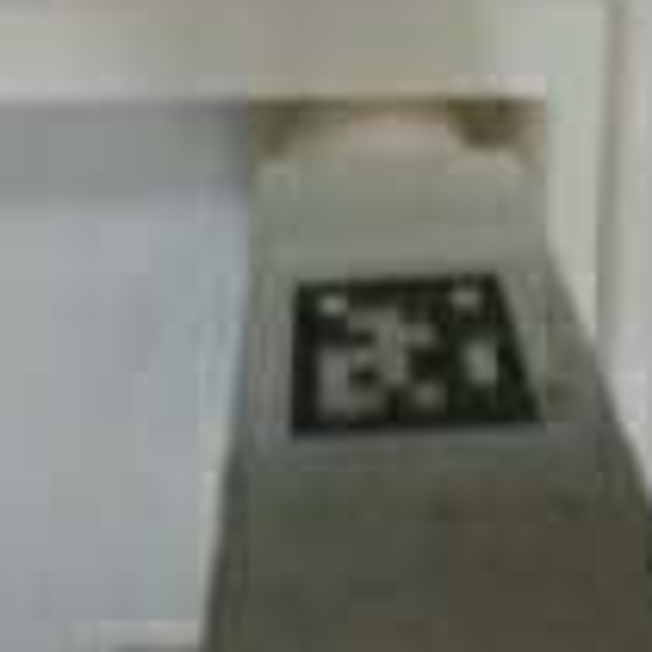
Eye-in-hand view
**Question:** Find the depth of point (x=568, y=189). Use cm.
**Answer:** ~11.8 cm

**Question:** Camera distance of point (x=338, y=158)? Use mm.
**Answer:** ~111 mm

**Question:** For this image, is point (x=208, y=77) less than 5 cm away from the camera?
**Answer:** nope

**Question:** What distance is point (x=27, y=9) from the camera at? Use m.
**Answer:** ~0.112 m

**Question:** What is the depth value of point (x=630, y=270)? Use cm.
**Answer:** ~12.0 cm

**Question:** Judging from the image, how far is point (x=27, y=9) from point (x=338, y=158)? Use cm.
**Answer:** ~3.7 cm

